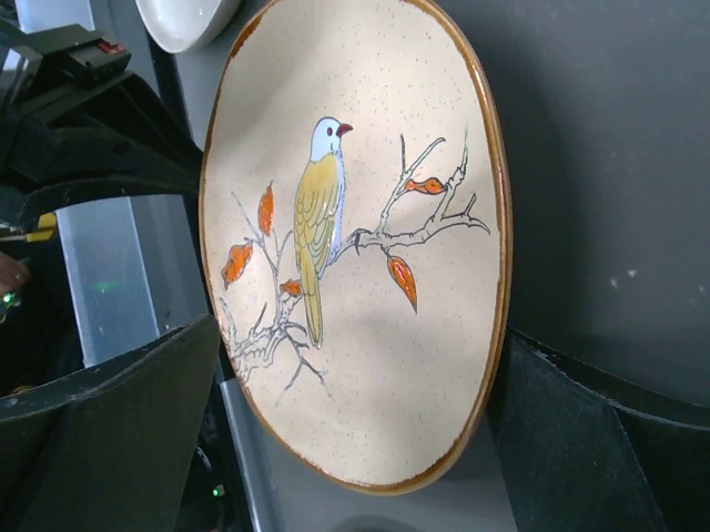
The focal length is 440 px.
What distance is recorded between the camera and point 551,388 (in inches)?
3.62

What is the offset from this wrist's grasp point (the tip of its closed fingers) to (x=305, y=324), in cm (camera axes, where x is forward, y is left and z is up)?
(5.6, 1.9, -0.6)

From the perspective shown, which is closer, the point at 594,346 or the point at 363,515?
the point at 594,346

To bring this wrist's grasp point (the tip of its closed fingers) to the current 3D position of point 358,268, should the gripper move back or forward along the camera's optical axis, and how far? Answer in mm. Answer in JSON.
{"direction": "forward", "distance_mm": 25}

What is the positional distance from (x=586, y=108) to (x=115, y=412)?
13.5cm

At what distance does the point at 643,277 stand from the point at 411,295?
0.068 m

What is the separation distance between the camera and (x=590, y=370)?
0.097 meters

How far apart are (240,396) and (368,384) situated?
6.82 inches

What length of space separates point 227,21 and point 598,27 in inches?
8.20

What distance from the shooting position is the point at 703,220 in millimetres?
101

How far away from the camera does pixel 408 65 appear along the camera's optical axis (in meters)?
0.139

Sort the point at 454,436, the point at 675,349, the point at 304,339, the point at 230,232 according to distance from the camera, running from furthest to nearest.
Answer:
the point at 230,232 → the point at 304,339 → the point at 454,436 → the point at 675,349

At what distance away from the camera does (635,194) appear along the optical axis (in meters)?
0.111

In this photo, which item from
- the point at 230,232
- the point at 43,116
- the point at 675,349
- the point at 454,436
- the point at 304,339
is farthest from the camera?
the point at 230,232

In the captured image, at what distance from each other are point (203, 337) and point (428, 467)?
8.1 cm

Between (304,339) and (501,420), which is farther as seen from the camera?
(304,339)

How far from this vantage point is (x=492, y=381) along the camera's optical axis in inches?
4.73

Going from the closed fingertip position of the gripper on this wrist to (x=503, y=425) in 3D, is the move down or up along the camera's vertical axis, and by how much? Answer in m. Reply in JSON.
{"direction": "down", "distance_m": 0.023}

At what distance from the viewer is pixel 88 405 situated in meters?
0.076

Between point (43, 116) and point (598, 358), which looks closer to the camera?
point (598, 358)

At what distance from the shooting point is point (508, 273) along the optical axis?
0.114 m

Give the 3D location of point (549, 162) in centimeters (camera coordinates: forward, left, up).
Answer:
(12.7, -5.7, 3.1)

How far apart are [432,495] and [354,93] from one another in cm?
16.4

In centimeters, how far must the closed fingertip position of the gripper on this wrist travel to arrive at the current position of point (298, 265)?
6.5

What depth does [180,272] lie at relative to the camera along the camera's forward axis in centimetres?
35.7

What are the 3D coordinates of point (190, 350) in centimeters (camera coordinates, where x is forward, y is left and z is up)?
(12.2, 4.6, -2.3)

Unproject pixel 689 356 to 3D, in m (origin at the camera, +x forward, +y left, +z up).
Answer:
(0.106, -0.083, -0.021)
